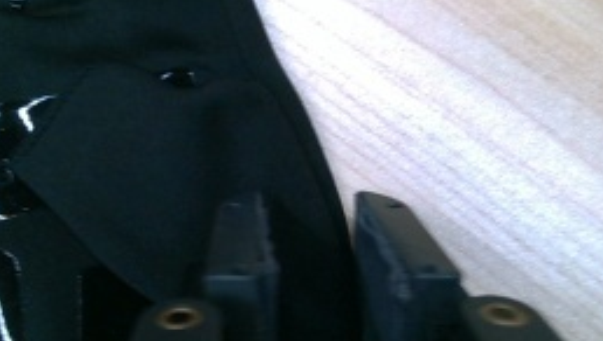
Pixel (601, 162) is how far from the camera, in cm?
Its depth is about 11.7 cm.

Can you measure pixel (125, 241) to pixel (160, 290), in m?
Somewhere around 0.013 m.

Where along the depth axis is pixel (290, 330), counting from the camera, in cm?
Pixel (290, 330) sits about 9.1 cm away.

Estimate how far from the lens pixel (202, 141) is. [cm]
It's about 10.3 cm away.

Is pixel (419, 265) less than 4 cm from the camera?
no

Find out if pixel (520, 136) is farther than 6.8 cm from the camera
yes

